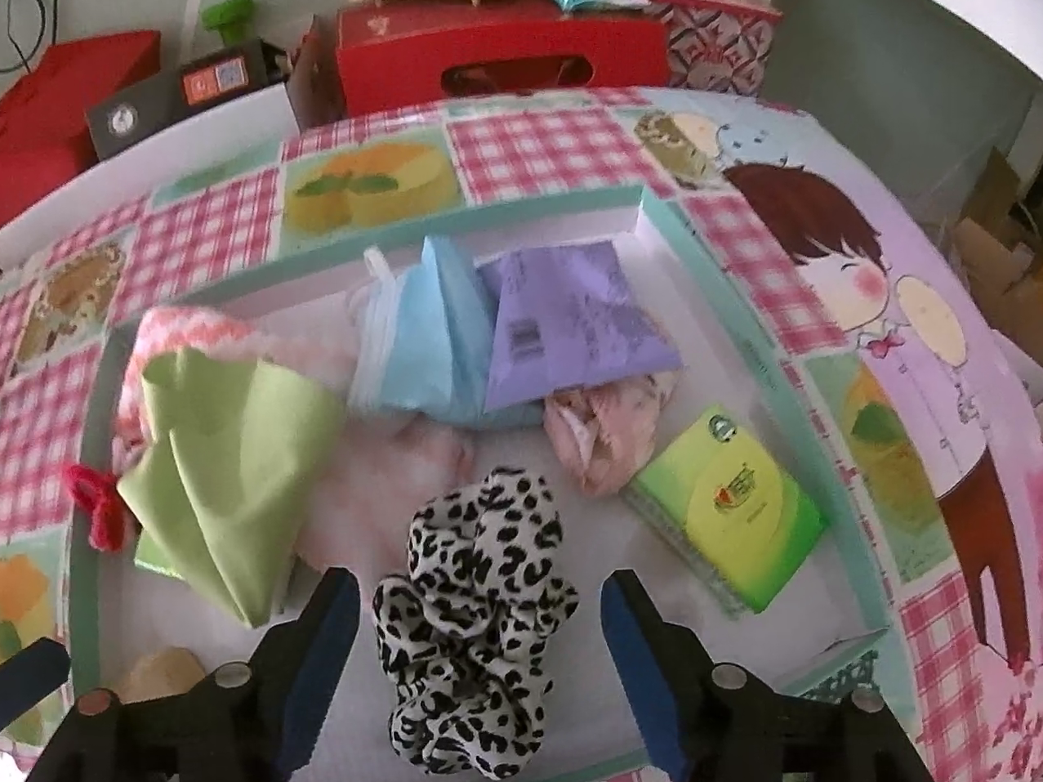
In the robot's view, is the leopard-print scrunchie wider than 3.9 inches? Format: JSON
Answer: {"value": false}
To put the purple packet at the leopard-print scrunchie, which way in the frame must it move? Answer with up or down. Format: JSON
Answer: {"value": "down"}
